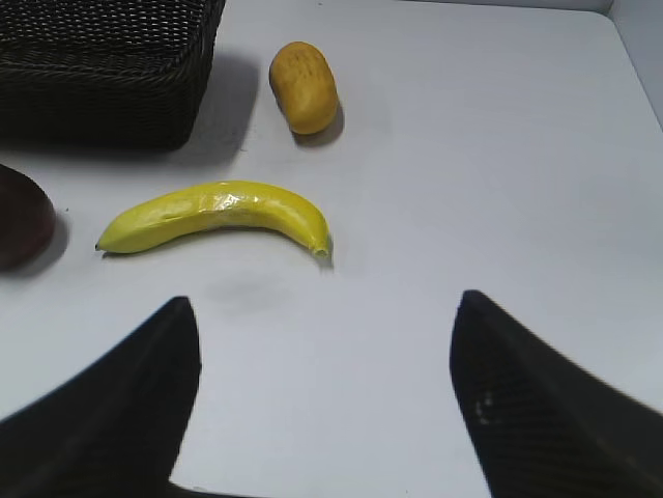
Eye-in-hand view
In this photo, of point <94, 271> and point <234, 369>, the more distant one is point <94, 271>.
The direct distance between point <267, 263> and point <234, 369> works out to 3.7 inches.
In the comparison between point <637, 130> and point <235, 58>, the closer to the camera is point <637, 130>.
